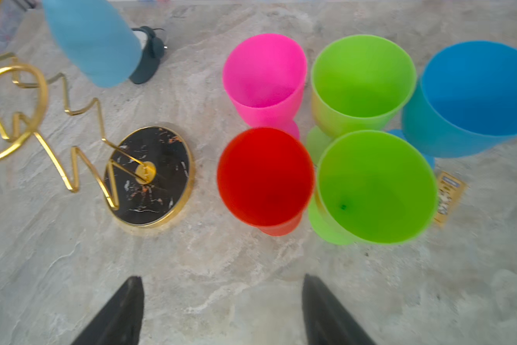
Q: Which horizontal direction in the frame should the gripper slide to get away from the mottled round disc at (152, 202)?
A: right
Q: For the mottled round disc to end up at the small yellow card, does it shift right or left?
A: right
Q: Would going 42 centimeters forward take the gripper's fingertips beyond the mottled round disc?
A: Yes
